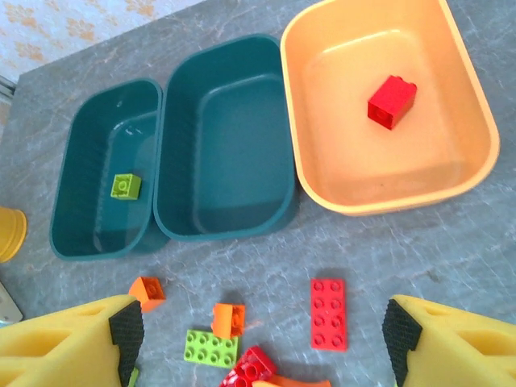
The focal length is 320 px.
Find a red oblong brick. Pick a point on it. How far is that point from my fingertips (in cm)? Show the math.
Where the fingertips would meet: pixel (262, 309), depth ≈ 9.3 cm
Red oblong brick: pixel (328, 314), depth ≈ 29.6 cm
Forward = object depth − fingertip depth = 29.6 − 9.3 = 20.3 cm
Right of the fingertips ≈ 6.3 cm
Down from the fingertips ≈ 8.1 cm
Total distance = √(forward² + right² + down²) = √(20.3² + 6.3² + 8.1²) = 22.7 cm
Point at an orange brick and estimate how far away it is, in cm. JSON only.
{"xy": [228, 318], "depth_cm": 31.7}
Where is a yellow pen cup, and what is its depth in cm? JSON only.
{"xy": [10, 234], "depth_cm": 50.2}
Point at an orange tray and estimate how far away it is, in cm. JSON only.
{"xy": [419, 161], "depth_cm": 31.9}
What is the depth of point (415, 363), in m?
0.08
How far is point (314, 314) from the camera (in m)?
0.30
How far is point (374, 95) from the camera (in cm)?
32.4
